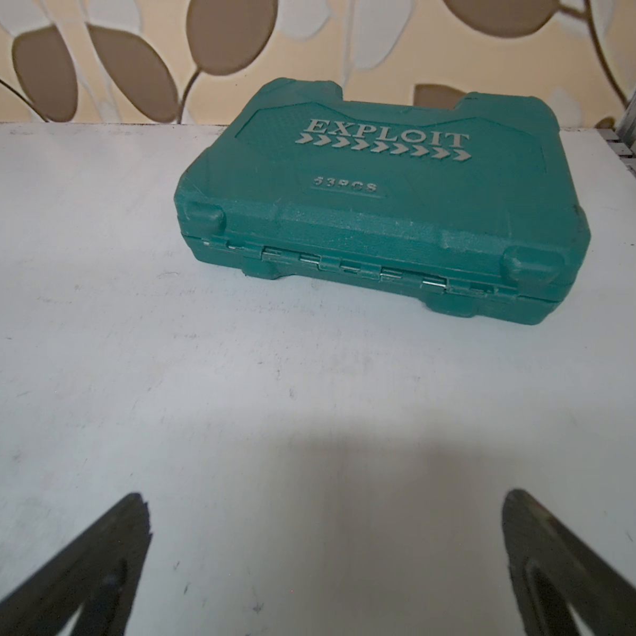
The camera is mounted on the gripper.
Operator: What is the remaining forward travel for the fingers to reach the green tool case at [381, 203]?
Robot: approximately 146 mm
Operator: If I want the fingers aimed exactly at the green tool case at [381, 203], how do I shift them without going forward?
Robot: right by 34 mm and up by 48 mm
